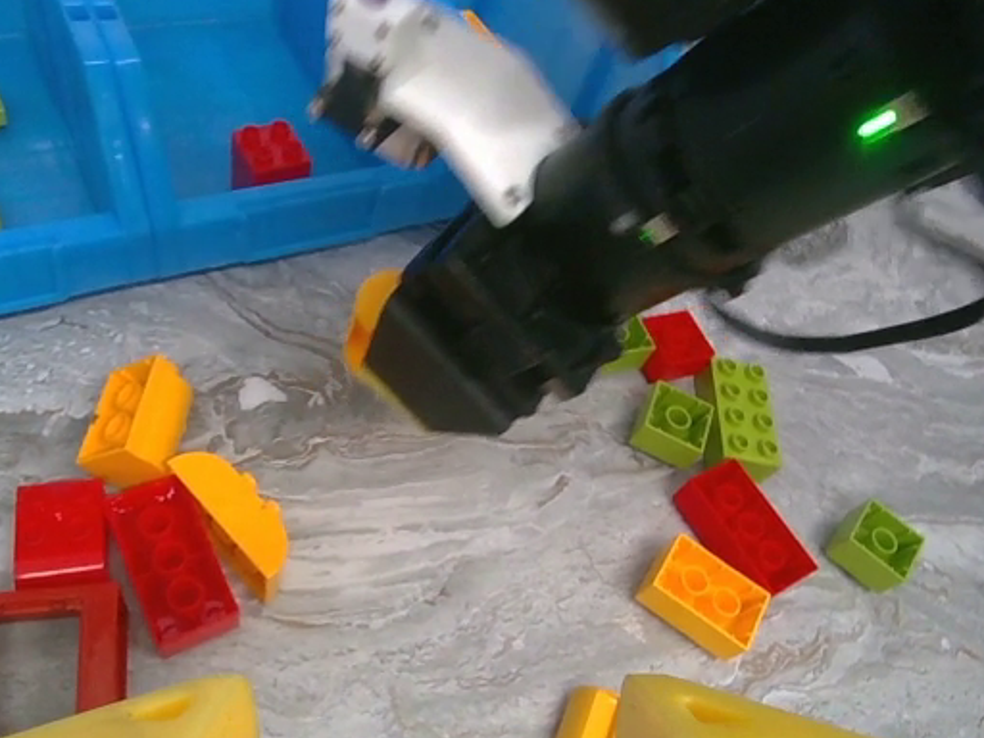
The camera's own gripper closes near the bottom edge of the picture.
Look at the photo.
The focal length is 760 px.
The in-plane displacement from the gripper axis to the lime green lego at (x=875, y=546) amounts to 8.4 in right and 5.2 in down.
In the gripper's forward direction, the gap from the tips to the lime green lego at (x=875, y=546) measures 9.3 in.
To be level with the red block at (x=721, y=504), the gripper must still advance 9.5 in.
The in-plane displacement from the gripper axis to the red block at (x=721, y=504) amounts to 5.3 in right and 4.4 in down.
